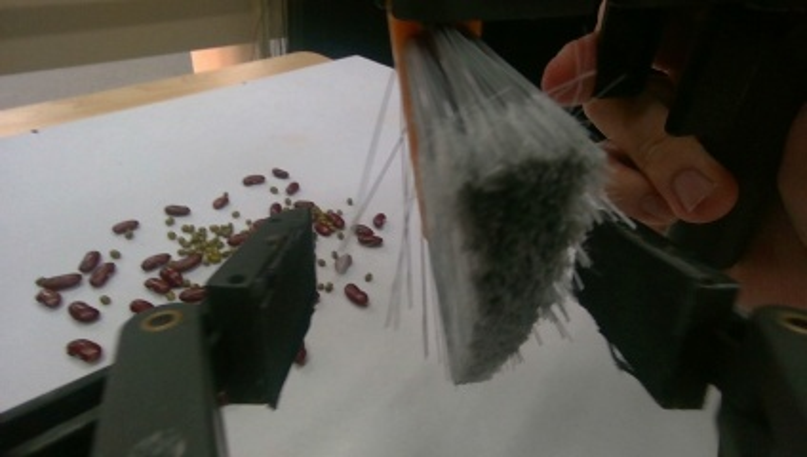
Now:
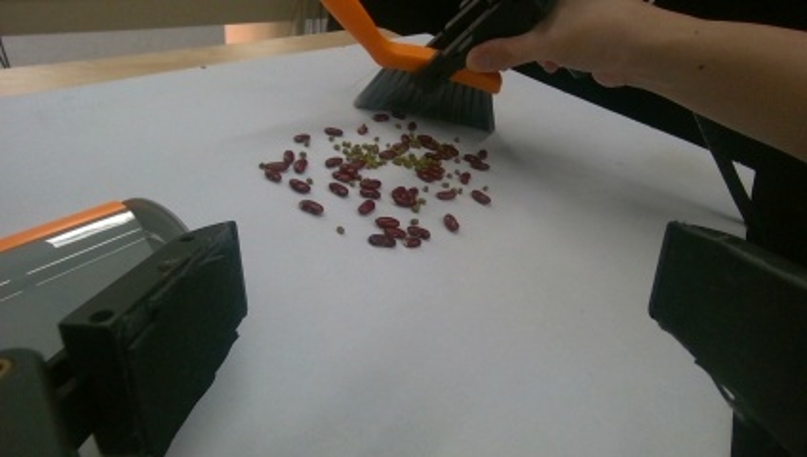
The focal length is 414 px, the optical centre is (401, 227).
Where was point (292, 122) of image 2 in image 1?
[124, 202]
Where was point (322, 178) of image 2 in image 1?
[128, 291]
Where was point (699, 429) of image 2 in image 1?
out of view
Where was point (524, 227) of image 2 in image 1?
[410, 339]
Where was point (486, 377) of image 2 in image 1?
out of view
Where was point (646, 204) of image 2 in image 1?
hidden
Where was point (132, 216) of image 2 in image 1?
out of view
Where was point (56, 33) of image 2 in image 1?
out of view
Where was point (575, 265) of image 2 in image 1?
[474, 401]
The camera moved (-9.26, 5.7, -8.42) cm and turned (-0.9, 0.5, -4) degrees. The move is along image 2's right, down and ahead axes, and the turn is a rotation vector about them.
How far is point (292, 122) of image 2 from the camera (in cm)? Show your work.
Same point in image 1: (124, 202)
Lens distortion: small
Without the rotation = (124, 202) rotated by (0.9, -0.5, 4) degrees = (121, 176)
Parallax in x = 121 - 292 = -171 px
Pixels from centre = 121 - 401 = -280 px
Depth = (focal length · move right - pixels from centre · move ahead) / parallax = (414 · (-9.26) - (-280) · (-8.42)) / (-171) = (-3833.64 - 2357.6) / (-171) = -6191.24 / (-171) = 36.2 cm
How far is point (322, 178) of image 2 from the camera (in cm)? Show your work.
Same point in image 1: (128, 291)
Lens distortion: small
Without the rotation = (128, 291) rotated by (0.9, -0.5, 4) degrees = (120, 265)
Parallax in x = 120 - 322 = -202 px
Pixels from centre = 120 - 401 = -281 px
Depth = (focal length · move right - pixels from centre · move ahead) / parallax = (414 · (-9.26) - (-281) · (-8.42)) / (-202) = (-3833.64 - 2366.02) / (-202) = -6199.66 / (-202) = 30.7 cm
